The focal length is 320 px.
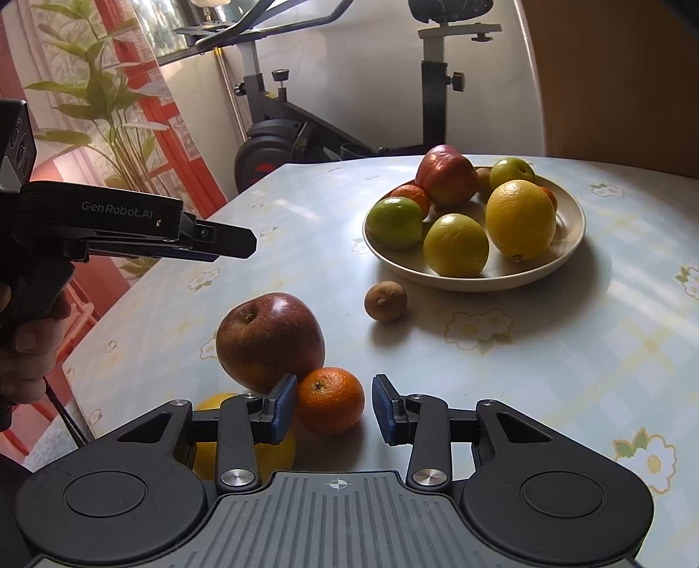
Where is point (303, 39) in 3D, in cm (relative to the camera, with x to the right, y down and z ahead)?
(-11.8, -99.1, 91.1)

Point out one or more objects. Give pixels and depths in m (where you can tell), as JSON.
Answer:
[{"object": "mandarin", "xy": [329, 400], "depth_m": 0.133}, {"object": "plate", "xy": [568, 244]}]

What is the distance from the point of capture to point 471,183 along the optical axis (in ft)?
0.885

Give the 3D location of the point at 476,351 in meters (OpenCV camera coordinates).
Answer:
(0.086, 0.027, 0.184)

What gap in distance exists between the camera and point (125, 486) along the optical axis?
1.84 inches

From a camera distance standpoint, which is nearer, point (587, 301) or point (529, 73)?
point (587, 301)

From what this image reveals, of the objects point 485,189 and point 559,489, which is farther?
point 485,189

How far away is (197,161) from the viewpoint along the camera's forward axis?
0.817 m

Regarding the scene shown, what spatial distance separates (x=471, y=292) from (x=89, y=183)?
0.825 m

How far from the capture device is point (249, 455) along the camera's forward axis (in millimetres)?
66

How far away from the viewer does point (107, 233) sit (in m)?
0.118

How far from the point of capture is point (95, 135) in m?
0.551

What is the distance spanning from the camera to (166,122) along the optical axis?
0.705 metres

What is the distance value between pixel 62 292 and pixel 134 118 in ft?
2.529

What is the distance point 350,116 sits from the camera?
108.5 centimetres

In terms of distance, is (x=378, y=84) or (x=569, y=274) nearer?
(x=569, y=274)

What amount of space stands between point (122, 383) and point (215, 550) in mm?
310

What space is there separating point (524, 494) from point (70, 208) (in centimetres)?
17.3
